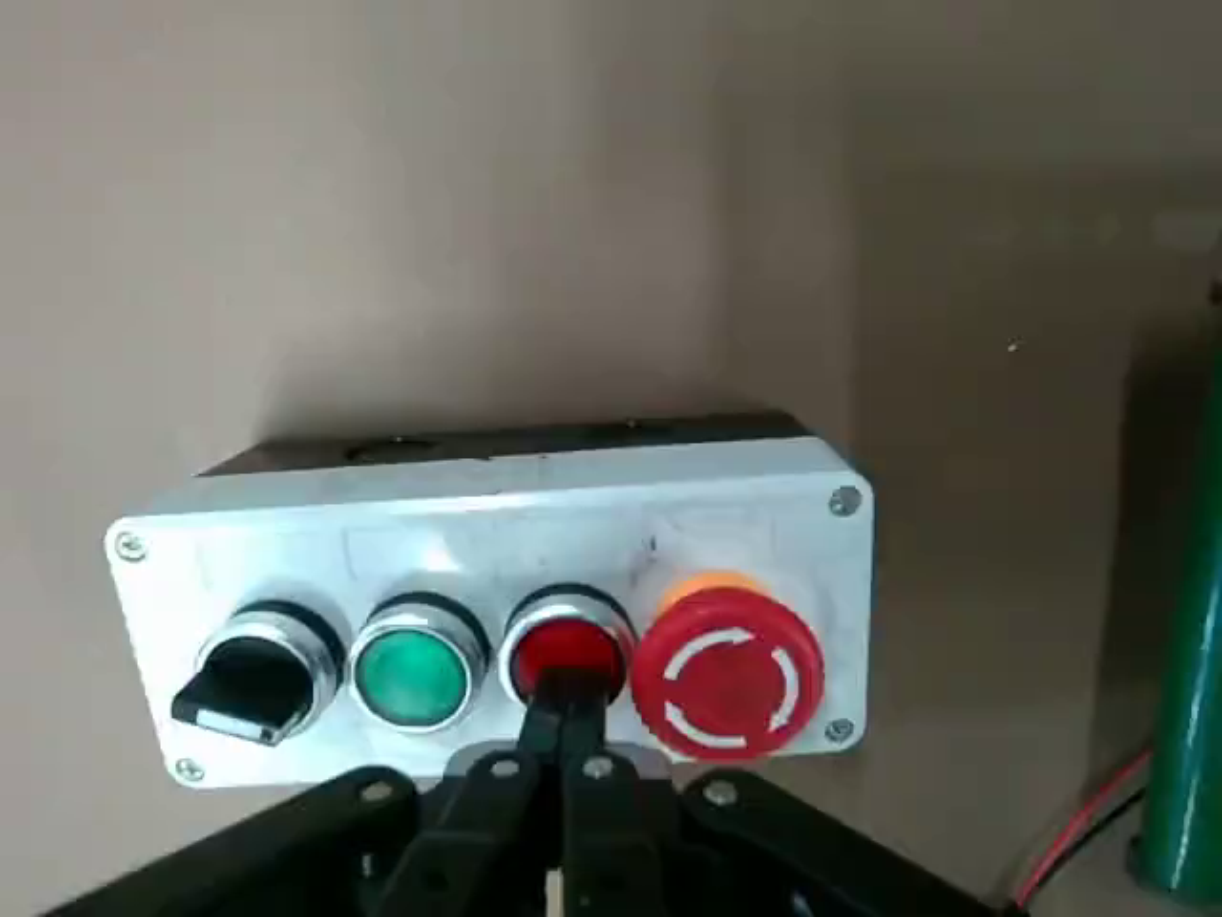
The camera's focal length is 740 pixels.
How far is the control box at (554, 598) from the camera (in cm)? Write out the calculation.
Actual size ≈ 16.8 cm
Opposite edges: (126, 625), (869, 579)
Apparent size = √((869 − 126)² + (625 − 579)²) = 744 px
Depth = focal length × actual size / apparent size = 740 × 16.8 / 744 = 16.7 cm
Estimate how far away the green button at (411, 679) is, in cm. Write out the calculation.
Actual size ≈ 2.4 cm
Opposite edges: (356, 679), (466, 679)
Apparent size = 466 − 356 = 110 px
Depth = focal length × actual size / apparent size = 740 × 2.4 / 110 = 16.1 cm
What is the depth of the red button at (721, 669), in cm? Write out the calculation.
Actual size ≈ 3.7 cm
Opposite edges: (664, 613), (790, 738)
Apparent size = √((790 − 664)² + (738 − 613)²) = 177 px
Depth = focal length × actual size / apparent size = 740 × 3.7 / 177 = 15.5 cm
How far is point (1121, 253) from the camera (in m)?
0.21
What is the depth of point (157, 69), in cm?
19.5
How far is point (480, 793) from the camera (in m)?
0.10
